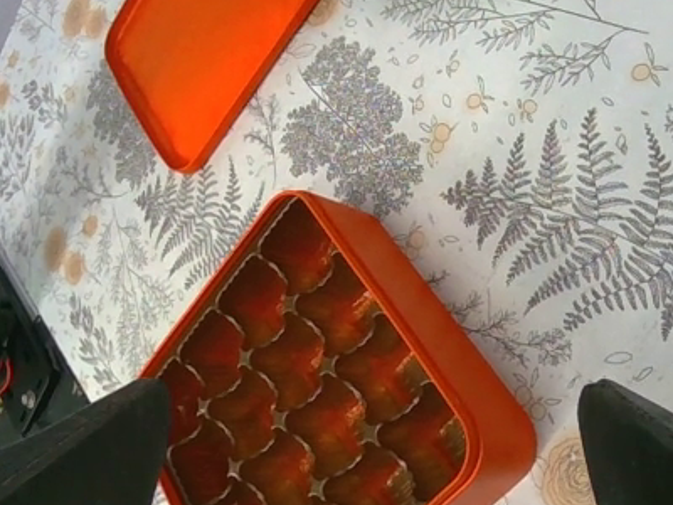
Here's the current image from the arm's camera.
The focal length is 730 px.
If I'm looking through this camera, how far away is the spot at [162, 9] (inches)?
23.8 in

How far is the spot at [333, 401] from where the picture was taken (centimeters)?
36.8 cm

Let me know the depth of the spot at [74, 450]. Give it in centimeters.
10.6 cm

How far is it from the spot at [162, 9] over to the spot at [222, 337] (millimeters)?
308 mm

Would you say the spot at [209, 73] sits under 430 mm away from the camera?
no

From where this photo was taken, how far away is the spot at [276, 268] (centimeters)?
40.9 cm

